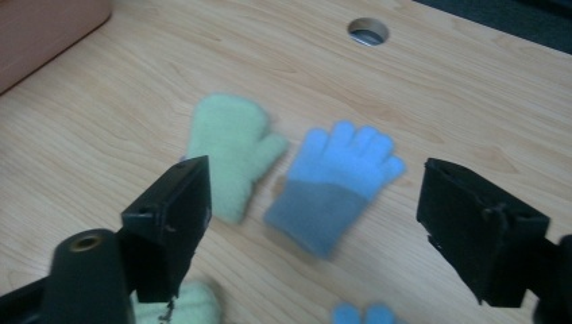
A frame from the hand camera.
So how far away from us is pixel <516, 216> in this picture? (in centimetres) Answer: 6.3 cm.
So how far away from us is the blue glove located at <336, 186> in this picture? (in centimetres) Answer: 23.9 cm.
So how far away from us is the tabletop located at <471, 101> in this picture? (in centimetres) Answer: 29.8 cm.
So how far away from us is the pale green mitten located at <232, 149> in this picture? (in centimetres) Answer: 24.4 cm.
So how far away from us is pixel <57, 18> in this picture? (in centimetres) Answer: 29.8 cm.
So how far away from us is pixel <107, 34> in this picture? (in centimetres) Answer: 33.7 cm.
